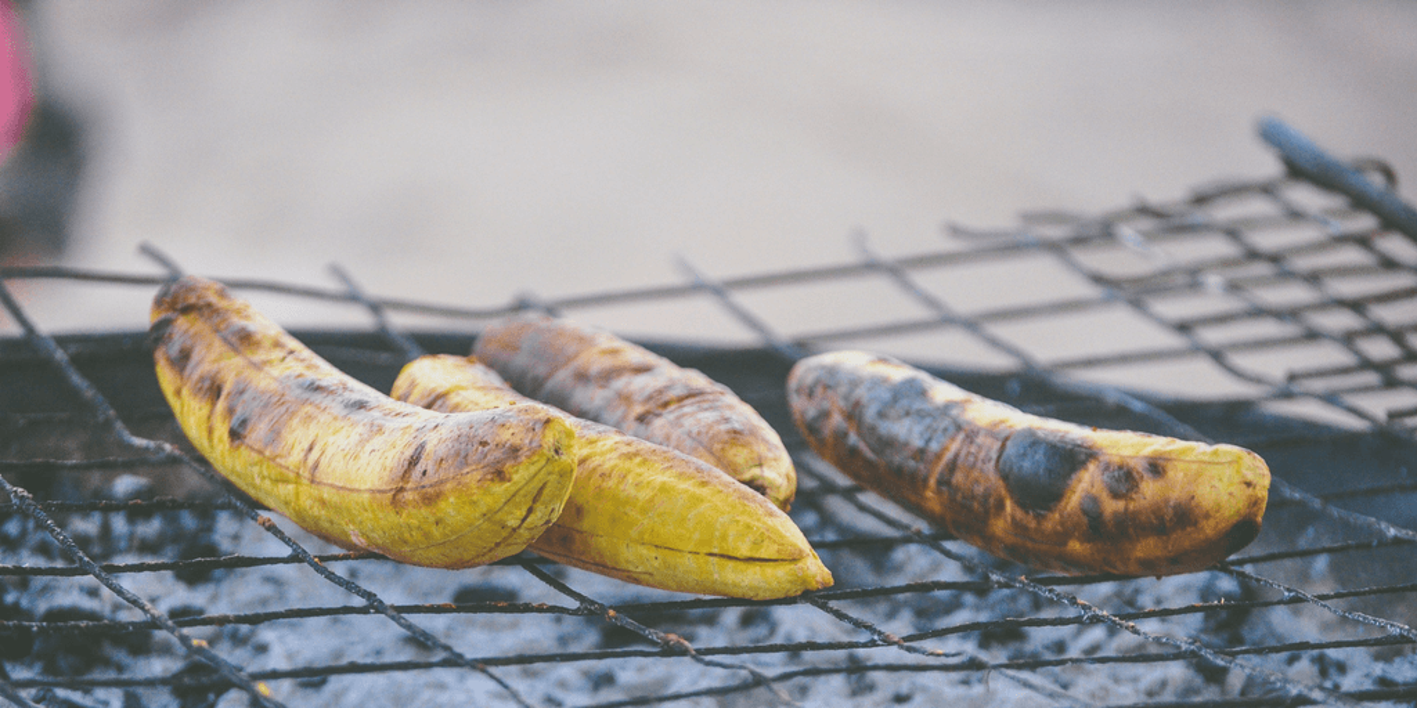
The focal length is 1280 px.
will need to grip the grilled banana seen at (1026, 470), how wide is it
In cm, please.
4.4 cm

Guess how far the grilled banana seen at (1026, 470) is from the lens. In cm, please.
39.5 cm

